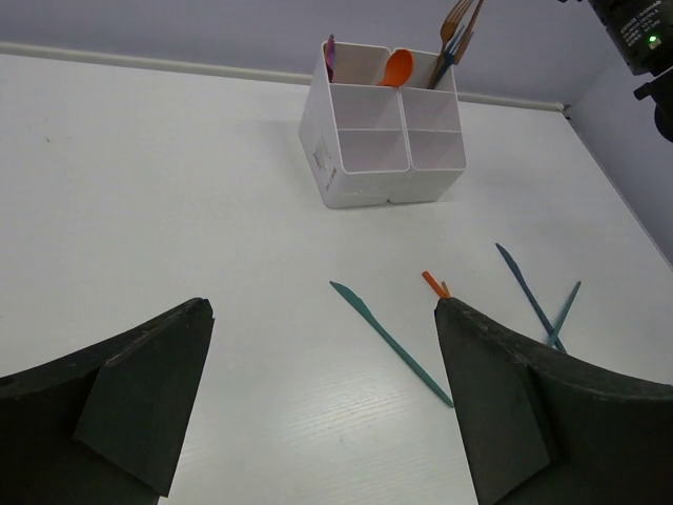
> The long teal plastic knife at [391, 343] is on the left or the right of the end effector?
right
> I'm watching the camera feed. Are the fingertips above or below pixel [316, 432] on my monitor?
above
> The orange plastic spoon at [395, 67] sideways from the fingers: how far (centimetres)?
right 7.6 centimetres
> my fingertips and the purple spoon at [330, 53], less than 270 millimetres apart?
nope
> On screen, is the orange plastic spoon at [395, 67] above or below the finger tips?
above
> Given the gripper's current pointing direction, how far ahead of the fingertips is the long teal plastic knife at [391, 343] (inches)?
5.2 inches
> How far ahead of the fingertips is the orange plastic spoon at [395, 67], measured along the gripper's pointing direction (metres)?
0.411 metres
